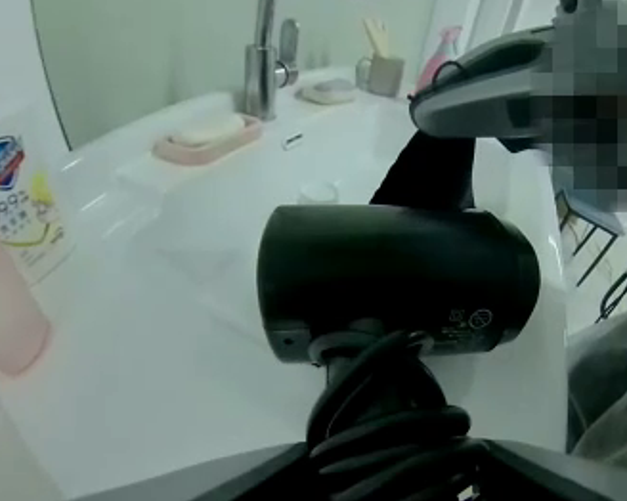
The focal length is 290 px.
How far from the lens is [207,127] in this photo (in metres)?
0.363

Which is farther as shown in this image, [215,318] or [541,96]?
[215,318]

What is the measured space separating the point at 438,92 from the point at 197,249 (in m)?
0.231

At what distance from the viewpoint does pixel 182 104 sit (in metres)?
0.401

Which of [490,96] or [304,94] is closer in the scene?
[490,96]

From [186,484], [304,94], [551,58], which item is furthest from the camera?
[304,94]

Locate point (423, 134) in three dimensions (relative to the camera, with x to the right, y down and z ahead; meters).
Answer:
(0.061, -0.070, 0.161)

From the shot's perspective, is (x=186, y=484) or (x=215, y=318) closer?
(x=186, y=484)

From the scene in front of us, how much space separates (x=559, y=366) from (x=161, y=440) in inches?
10.29

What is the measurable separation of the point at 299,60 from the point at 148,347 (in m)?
0.738

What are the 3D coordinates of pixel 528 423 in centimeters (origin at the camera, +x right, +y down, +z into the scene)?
(12.2, 10.0, 11.8)

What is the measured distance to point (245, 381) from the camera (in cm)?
17.6

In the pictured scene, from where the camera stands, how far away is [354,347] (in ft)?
0.341

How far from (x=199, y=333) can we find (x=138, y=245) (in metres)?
0.123

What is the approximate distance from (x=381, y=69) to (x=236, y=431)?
76.9cm

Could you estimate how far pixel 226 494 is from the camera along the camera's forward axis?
0.064 meters

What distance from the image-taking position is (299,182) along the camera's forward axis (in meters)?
0.488

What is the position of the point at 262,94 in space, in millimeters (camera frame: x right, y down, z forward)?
(-82, -231, 431)

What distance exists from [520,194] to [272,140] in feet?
1.187

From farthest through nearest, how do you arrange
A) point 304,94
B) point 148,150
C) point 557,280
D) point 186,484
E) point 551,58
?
point 304,94
point 148,150
point 557,280
point 551,58
point 186,484

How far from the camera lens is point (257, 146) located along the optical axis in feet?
1.305

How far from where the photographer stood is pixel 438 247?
0.376 ft

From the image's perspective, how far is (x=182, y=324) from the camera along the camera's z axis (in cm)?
21.1
